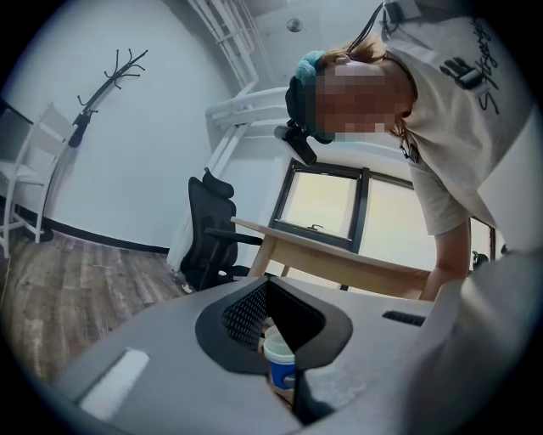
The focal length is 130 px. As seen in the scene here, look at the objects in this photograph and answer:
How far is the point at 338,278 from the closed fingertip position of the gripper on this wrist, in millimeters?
300

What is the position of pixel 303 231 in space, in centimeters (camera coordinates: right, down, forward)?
(36.7, 19.6, 134.1)

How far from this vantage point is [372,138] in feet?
3.408

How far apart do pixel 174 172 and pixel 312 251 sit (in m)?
1.732

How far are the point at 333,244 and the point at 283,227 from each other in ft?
1.811

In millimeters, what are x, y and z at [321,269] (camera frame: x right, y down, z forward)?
(148, 161, 333)

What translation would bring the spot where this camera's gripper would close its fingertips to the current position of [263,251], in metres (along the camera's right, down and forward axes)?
(-0.026, 0.069, 0.287)

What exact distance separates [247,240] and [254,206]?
89.4 cm

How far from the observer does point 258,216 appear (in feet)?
4.046

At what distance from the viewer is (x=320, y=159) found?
144.9cm

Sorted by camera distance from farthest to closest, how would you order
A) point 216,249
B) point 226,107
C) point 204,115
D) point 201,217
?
point 204,115 > point 226,107 > point 201,217 > point 216,249

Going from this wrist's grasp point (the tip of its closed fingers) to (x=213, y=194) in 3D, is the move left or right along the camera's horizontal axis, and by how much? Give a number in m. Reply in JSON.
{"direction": "left", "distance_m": 0.429}

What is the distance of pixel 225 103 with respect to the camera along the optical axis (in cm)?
124.7

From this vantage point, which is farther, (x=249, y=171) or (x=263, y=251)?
(x=249, y=171)

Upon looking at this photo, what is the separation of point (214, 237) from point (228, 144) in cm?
138.5

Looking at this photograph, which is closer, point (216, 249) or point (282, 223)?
point (216, 249)

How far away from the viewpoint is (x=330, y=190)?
55.59 inches

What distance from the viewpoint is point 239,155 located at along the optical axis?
5.375 feet

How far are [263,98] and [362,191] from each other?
143.0 cm

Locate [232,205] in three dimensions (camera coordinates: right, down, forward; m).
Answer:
(-0.329, -0.074, 1.144)

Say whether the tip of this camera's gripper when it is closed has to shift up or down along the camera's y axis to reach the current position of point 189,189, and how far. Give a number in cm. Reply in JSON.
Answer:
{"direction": "up", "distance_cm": 20.0}

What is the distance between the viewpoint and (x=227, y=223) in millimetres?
999

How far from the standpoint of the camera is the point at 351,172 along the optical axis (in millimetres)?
1317

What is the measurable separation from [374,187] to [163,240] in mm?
2707

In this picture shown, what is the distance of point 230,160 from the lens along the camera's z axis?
1671mm

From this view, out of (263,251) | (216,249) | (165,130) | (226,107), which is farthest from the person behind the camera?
(226,107)
